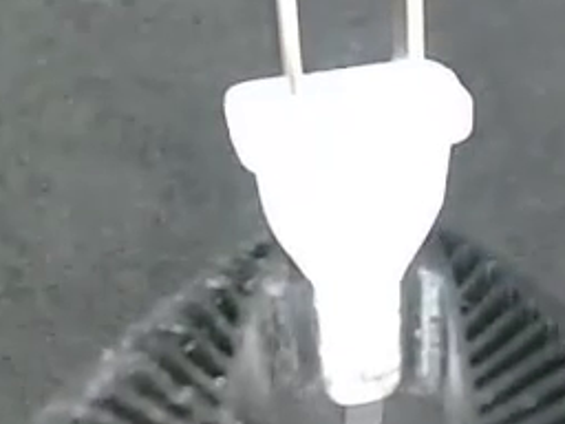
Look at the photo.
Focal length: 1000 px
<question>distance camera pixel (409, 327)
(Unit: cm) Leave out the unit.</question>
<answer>12.2</answer>
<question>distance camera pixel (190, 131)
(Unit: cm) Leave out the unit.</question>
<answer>15.7</answer>
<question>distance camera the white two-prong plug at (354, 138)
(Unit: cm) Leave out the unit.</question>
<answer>10.6</answer>
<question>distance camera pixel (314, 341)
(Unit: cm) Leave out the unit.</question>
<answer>12.2</answer>
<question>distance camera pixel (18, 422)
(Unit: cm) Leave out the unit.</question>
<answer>18.3</answer>
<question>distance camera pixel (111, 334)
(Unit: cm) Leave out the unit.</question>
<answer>17.5</answer>
